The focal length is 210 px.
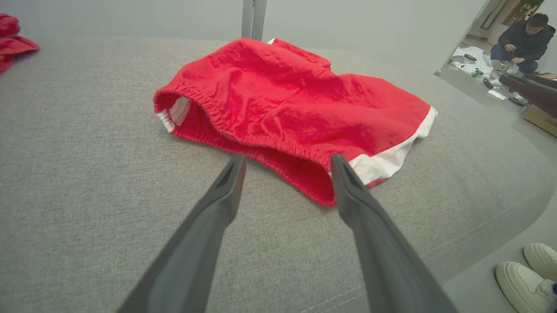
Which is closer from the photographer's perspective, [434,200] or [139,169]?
[139,169]

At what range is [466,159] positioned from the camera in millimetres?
304

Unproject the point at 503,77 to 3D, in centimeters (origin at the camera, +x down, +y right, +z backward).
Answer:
(-82.4, 254.9, -226.6)

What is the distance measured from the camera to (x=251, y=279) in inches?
6.12

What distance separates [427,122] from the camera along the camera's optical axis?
0.296m

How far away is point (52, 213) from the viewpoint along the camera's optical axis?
14.6cm

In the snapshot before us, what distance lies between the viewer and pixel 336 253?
0.594ft

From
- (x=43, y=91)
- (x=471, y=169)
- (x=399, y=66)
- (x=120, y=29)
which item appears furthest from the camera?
(x=120, y=29)

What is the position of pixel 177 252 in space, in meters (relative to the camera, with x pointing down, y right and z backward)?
(0.031, -0.030, -0.062)

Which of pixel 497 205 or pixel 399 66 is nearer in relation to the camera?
pixel 497 205

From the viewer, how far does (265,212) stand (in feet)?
0.603

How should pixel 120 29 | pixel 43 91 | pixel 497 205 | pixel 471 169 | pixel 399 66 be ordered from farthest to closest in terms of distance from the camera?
pixel 120 29 → pixel 399 66 → pixel 471 169 → pixel 497 205 → pixel 43 91

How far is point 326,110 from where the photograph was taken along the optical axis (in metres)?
0.227

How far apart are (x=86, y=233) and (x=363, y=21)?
3.230ft

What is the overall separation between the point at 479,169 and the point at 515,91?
3.268 metres

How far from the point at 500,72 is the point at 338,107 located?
10.631ft

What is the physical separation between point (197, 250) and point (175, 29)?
75.5 cm

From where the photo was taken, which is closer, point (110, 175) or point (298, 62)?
point (110, 175)

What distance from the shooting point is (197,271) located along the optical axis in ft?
0.203

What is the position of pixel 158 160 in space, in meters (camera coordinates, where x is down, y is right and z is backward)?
(0.009, -0.108, -0.191)

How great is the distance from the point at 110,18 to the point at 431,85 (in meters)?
0.854

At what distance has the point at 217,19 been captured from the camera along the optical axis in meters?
0.658

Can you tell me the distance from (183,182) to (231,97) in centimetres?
10.0
